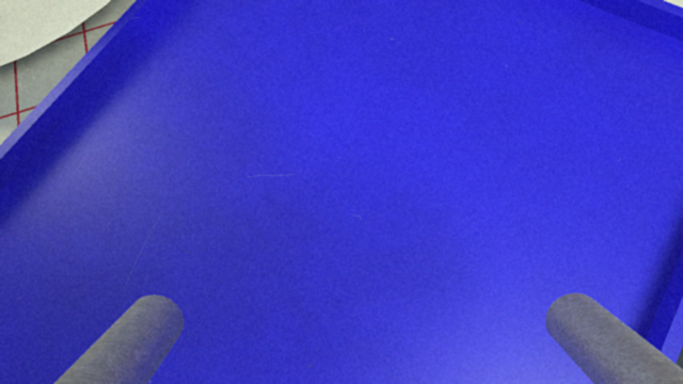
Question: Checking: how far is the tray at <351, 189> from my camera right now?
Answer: 7.2 in.

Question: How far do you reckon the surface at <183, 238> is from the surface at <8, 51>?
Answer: 4.9 in.

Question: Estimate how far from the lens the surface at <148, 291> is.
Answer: 6.9 in.

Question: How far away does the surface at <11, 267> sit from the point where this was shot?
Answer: 7.2 in.

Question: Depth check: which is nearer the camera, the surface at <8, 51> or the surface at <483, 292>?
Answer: The surface at <483, 292>.

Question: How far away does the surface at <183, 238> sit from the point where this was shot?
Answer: 7.1 in.

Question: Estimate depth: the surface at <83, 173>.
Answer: 7.6 in.

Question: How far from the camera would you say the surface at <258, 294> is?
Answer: 6.7 in.

